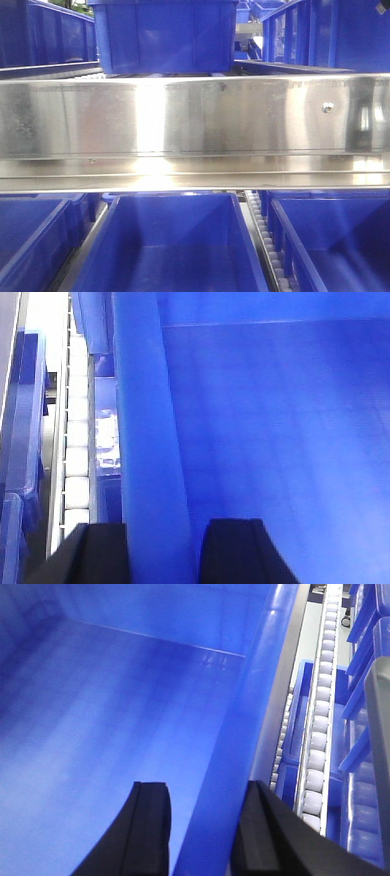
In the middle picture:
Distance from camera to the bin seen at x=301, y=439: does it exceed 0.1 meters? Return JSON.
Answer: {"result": true}
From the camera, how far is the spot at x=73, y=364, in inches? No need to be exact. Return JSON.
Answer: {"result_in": 24}
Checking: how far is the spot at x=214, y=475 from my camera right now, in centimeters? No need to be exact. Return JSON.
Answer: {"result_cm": 31}
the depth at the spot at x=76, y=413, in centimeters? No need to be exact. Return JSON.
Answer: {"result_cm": 57}
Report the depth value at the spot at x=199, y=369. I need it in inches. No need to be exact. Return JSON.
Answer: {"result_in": 14}
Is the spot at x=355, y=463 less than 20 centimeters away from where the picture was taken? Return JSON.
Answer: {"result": false}
